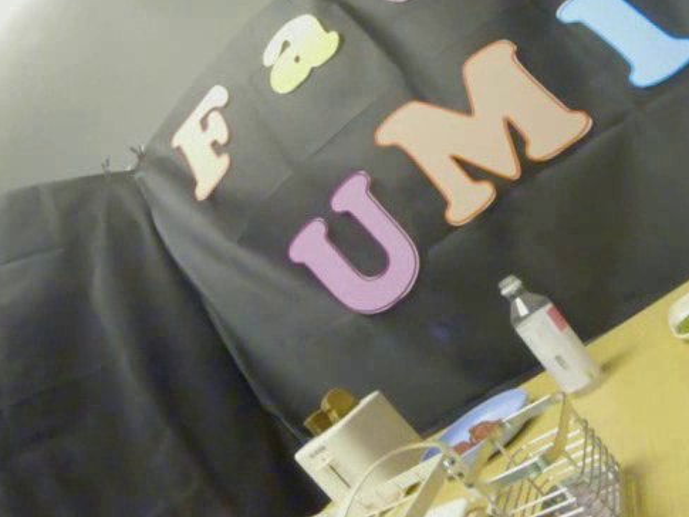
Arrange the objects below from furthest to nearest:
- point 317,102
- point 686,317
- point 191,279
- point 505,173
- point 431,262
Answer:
point 191,279 > point 317,102 > point 431,262 > point 505,173 > point 686,317

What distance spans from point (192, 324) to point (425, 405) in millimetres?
707

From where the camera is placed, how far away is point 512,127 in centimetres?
86.0

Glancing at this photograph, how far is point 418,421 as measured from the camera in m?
1.072

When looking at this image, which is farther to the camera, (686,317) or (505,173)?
(505,173)

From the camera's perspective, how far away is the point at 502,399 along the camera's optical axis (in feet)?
2.212

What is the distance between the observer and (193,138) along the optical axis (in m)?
1.439

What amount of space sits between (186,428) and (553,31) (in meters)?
1.294

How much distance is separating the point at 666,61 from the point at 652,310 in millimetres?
540

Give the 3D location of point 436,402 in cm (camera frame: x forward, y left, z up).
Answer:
(104.4, -20.9, -39.2)

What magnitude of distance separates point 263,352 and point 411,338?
438 millimetres

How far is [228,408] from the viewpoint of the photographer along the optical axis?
115.2 centimetres

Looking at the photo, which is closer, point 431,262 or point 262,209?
point 431,262

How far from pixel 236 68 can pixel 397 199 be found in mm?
796

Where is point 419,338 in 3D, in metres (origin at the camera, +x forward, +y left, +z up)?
(1.049, -0.171, -0.211)

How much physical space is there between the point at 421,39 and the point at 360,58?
0.169 m

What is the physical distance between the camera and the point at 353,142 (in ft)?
3.576

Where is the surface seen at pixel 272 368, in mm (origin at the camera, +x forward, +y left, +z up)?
(1252, 212, -330)

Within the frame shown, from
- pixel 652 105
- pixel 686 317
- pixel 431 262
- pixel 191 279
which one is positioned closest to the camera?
pixel 686 317

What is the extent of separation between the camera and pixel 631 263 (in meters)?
0.744

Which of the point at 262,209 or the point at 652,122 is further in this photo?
the point at 262,209

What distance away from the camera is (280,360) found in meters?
1.245

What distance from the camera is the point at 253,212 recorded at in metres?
1.285
